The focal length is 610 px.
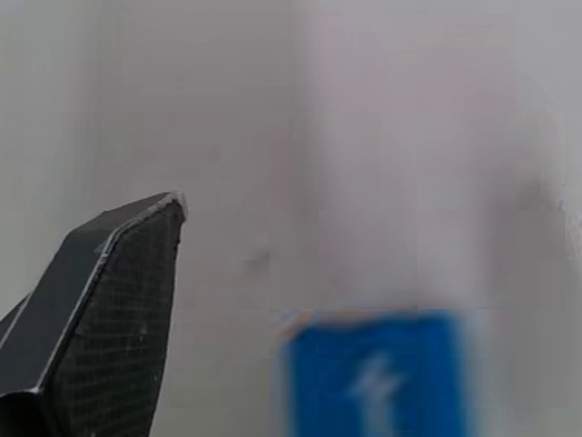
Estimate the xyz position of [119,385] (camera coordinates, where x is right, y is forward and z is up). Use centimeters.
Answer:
(-2.0, 7.3, -1.9)

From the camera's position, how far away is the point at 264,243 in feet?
0.384

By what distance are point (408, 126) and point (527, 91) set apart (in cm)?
2.5

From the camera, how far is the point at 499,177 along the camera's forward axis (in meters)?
0.116

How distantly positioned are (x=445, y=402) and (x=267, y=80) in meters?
0.073

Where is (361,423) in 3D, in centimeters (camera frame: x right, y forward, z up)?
(1.1, 9.9, -3.3)

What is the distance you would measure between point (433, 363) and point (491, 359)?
0.041 feet

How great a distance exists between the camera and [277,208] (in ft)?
0.392

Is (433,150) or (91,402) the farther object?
(433,150)

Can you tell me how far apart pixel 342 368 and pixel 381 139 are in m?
0.046

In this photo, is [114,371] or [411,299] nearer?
[114,371]

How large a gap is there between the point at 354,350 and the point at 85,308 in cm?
5.1

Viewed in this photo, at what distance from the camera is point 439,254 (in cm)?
11.3

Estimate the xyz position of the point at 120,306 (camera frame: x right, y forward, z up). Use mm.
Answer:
(-20, 74, -11)

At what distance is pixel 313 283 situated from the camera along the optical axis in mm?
114

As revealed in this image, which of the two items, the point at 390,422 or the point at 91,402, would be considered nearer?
the point at 91,402

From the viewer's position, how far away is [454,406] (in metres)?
0.098

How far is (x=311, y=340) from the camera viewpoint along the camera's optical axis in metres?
0.105

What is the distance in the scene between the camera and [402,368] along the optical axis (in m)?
0.101

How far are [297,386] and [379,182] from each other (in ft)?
0.138

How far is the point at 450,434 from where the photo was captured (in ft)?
0.319
